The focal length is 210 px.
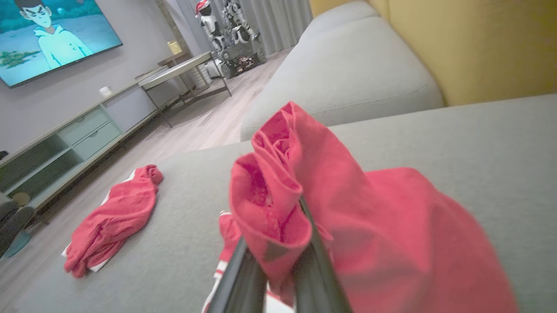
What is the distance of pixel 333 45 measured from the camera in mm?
891

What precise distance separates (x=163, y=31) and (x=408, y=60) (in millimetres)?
3566

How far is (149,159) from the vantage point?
1.767 m

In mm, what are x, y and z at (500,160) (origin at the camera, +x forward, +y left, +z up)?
(219, -234, 15)

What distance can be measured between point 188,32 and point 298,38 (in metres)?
1.764

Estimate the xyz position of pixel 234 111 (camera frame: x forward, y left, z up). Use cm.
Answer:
(192.1, 40.2, 56.7)

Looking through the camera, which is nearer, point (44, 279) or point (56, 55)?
point (44, 279)

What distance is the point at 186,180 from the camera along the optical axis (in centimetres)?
43.9

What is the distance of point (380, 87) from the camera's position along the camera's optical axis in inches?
20.40

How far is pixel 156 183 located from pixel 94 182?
190.9cm

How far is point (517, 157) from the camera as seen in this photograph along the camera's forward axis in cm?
21.4

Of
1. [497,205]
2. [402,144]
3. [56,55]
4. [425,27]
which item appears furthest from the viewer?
[56,55]

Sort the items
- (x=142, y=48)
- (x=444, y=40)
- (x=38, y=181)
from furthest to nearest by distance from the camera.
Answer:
(x=142, y=48) > (x=38, y=181) > (x=444, y=40)

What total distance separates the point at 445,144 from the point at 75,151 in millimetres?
2384

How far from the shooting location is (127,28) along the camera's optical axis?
250.4 cm

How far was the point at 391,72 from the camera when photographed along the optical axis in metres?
0.545

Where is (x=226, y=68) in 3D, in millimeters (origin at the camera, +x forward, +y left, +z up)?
(3156, 786, 1574)

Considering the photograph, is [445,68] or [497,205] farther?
[445,68]

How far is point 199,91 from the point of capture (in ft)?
10.191

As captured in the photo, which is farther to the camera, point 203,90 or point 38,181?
point 203,90

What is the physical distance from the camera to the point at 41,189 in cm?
161.3

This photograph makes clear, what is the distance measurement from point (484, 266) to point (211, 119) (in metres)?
2.039

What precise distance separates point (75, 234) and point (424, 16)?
0.973m
